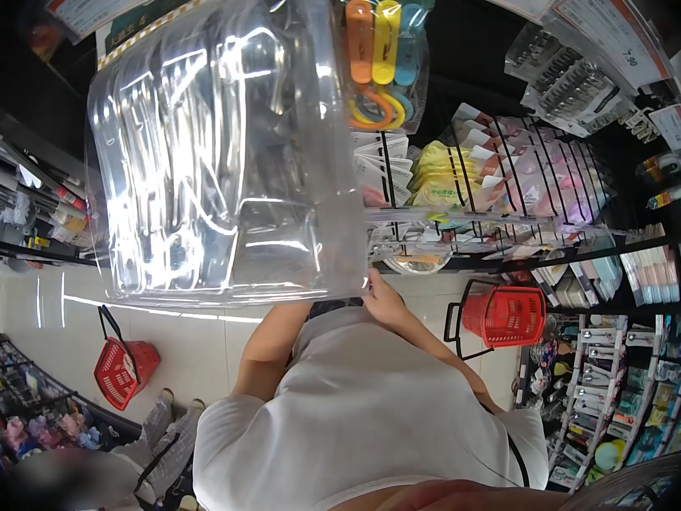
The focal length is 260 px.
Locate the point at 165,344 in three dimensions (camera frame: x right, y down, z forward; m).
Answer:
(-1.182, 0.599, 1.401)

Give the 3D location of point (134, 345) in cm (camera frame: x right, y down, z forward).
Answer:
(-120.5, 52.6, 111.5)

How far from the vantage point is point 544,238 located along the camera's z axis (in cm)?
74.3

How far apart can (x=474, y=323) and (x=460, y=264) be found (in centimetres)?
36.0

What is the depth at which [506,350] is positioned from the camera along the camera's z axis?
1.55 meters

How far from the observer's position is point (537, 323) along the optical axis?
1271 millimetres

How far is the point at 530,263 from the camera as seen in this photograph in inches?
49.43

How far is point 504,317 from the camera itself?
154.1 cm

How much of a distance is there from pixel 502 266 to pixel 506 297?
0.30m

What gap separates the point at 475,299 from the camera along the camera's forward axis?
1.33 m

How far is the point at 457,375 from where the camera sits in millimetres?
278

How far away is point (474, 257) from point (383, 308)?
1.13 meters

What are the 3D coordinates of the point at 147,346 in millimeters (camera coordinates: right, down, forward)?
(-1192, 562, 1224)

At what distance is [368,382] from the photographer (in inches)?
9.77

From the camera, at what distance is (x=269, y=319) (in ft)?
1.32
